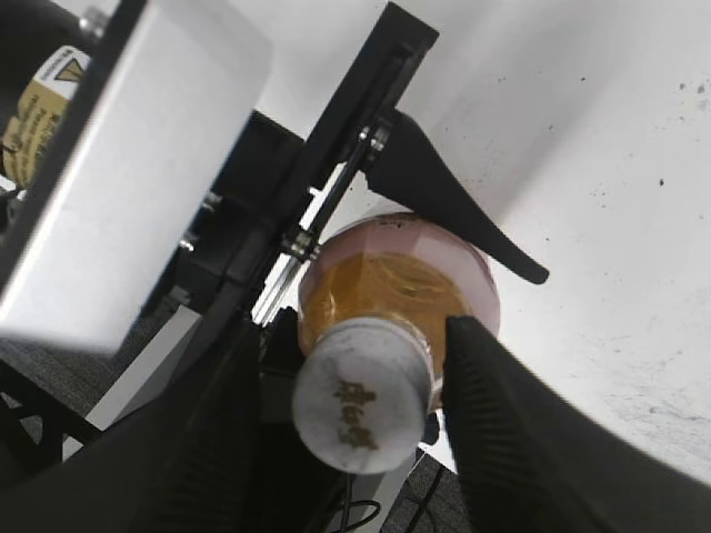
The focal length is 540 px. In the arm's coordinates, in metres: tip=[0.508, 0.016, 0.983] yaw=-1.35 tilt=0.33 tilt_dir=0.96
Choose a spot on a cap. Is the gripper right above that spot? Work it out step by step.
Cap: pixel (361, 405)
Spot straight below the gripper: (352, 359)
Gap right in the picture ≈ 0.003 m
Gap up in the picture ≈ -0.009 m
Picture right, in the arm's axes = (cos(yaw), sin(yaw)) = (cos(-1.35), sin(-1.35)) = (0.219, -0.976)
Picture up, in the arm's axes = (-sin(yaw), cos(yaw)) = (0.976, 0.219)
Move = gap right * picture right + gap up * picture up = 0.003 * (0.219, -0.976) + (-0.009) * (0.976, 0.219) = (-0.008, -0.005) m
New position = tip + move = (0.508, 0.016) + (-0.008, -0.005) = (0.500, 0.011) m
Length of the move = sqrt((-0.008)^2 + (-0.005)^2) = 0.009 m
Lined up (within 0.02 m)? 0.009 < 0.02, so yes
